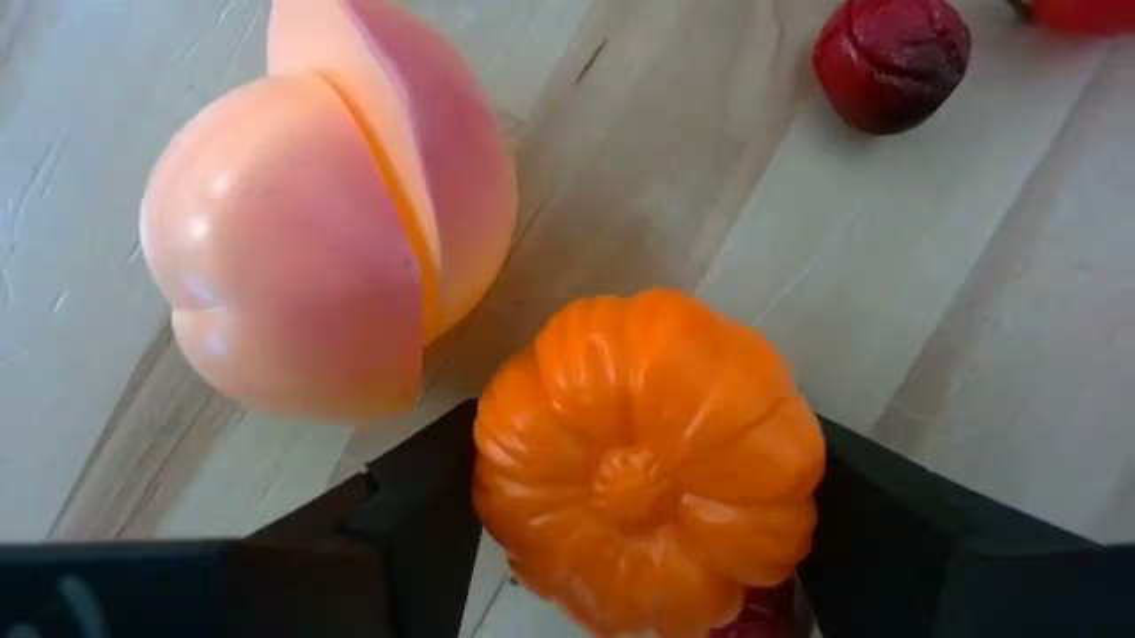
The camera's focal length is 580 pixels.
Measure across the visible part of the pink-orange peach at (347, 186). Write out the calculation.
Real span ≈ 5.6 cm
Edge pixels: (216, 389), (444, 38)
Span in pixels = √((444 - 216)² + (389 - 38)²) = 419 px
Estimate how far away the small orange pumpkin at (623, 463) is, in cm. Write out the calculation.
Real span ≈ 4.7 cm
Edge pixels: (476, 463), (823, 463)
Span in pixels = 823 - 476 = 347 px
Distance from the camera = focal length × real span / span in pixels = 580 × 4.7 / 347 = 7.9 cm
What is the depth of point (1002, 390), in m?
0.11
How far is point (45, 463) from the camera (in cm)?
11.4
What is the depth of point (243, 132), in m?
0.07
